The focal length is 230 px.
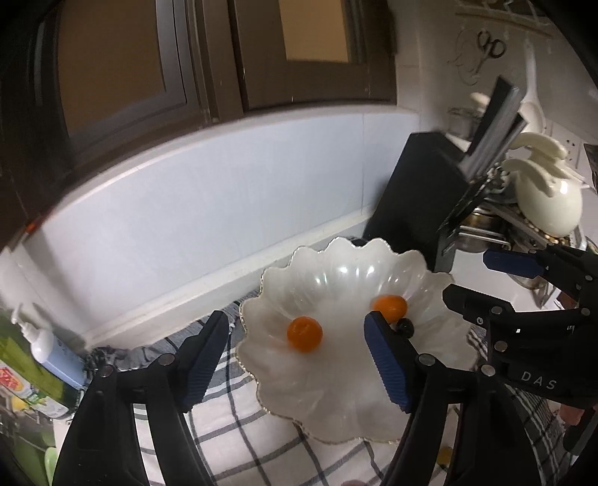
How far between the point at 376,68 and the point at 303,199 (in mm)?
339

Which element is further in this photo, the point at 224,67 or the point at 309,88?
the point at 309,88

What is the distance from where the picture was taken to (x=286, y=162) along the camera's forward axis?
11.97 inches

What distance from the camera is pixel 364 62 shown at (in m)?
0.328

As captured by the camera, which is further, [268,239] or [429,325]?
[268,239]

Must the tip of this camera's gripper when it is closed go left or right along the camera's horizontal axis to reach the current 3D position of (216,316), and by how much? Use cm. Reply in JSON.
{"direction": "left", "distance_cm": 3.9}

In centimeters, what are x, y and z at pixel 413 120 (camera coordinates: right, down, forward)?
(24.8, -28.2, 37.9)

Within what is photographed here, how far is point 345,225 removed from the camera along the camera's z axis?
0.419 metres

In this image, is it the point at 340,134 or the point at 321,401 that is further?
the point at 340,134

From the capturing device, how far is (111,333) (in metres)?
0.268

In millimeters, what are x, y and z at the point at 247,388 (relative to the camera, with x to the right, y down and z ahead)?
(-61, 169, 249)

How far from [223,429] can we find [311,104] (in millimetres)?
494

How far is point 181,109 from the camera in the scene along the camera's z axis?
297 millimetres

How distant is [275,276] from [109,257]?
0.235m

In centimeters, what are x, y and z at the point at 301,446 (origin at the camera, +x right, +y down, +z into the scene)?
(0.6, 21.3, 18.7)

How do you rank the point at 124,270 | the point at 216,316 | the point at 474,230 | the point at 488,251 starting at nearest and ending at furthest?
the point at 216,316 → the point at 488,251 → the point at 124,270 → the point at 474,230

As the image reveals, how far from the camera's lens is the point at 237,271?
34.8 centimetres

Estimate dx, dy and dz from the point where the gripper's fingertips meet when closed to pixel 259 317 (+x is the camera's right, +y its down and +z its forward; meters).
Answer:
(-0.046, 0.045, 0.147)

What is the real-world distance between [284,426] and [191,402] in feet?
0.675

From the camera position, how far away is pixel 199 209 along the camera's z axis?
0.899 ft

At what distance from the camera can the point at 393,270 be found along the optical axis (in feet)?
1.063

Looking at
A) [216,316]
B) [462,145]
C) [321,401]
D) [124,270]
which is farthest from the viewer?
[462,145]

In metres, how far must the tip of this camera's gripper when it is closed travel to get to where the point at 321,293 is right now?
0.212

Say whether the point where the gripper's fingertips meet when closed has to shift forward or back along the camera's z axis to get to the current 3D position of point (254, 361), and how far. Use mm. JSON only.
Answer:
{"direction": "forward", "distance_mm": 97}

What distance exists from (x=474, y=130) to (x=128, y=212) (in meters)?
0.556

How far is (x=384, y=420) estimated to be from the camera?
0.592 ft

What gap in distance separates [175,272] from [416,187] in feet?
1.189
